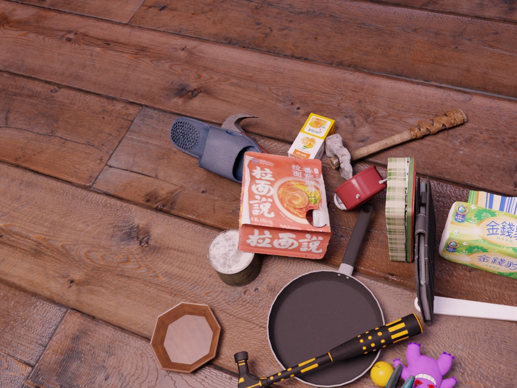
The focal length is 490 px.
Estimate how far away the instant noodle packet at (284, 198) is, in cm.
94.8
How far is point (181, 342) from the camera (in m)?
0.89
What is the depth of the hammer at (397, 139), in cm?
105.7
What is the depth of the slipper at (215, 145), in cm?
105.6
